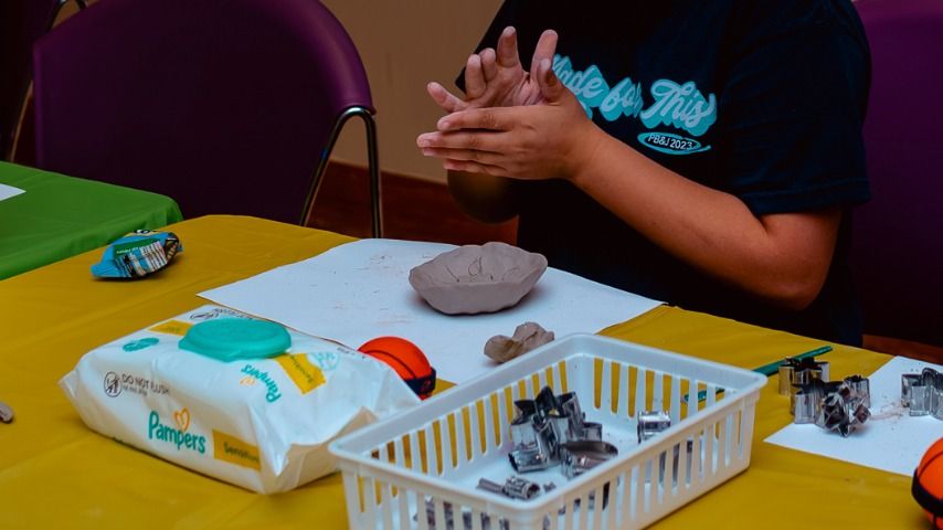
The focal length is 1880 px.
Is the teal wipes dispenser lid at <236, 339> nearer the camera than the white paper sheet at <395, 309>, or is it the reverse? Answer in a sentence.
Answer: Between the teal wipes dispenser lid at <236, 339> and the white paper sheet at <395, 309>, the one that comes first in depth is the teal wipes dispenser lid.
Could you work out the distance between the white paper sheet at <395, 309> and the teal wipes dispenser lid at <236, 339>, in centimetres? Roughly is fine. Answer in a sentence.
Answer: The actual distance between the white paper sheet at <395, 309> and the teal wipes dispenser lid at <236, 339> is close to 25 centimetres.
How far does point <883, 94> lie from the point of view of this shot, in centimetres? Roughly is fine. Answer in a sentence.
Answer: The z-distance from the camera to point <883, 94> is 158 centimetres.
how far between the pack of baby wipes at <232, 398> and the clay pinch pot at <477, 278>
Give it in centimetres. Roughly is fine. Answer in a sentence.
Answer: The Euclidean distance from the pack of baby wipes at <232, 398> to the clay pinch pot at <477, 278> measures 29 centimetres.
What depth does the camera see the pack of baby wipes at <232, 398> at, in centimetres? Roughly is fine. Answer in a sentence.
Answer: The estimated depth of the pack of baby wipes at <232, 398> from the camera is 106 centimetres.
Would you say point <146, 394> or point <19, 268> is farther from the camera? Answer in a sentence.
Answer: In terms of distance to the camera, between point <146, 394> and point <19, 268> the larger belongs to point <19, 268>.
